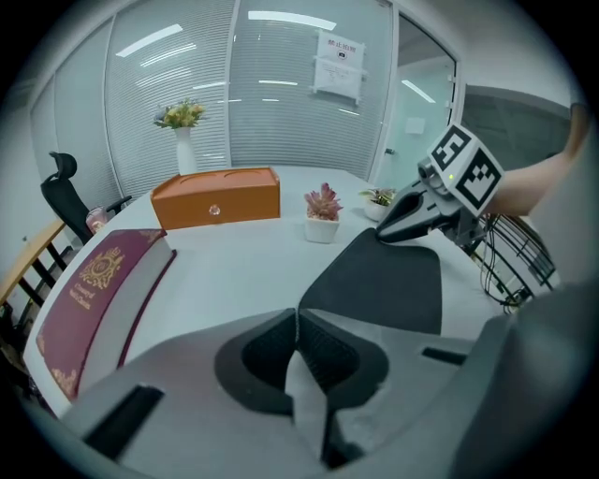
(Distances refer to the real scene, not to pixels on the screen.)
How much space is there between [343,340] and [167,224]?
0.323m

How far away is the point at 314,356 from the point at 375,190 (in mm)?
331

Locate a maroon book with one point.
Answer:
[98,290]

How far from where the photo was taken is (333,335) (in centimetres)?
6.9

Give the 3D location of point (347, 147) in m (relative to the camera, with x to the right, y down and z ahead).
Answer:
(0.373, -0.690, 0.912)

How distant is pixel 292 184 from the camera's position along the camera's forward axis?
1.553ft

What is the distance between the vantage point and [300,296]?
151 mm

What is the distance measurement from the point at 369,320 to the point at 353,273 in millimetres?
58

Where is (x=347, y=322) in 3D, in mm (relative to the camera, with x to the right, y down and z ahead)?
(33, 55, 84)

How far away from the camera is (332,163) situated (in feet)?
3.199

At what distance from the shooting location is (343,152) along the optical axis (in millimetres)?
931

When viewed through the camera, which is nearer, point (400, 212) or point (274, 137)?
point (400, 212)

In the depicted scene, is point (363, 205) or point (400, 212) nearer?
point (400, 212)

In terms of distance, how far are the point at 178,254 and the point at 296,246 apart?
7.33 inches

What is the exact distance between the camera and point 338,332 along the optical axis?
7.1cm

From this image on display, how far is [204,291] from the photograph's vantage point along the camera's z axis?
141 millimetres

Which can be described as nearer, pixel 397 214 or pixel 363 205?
pixel 397 214

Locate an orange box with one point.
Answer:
[216,197]

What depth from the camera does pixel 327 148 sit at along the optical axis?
90.1 cm
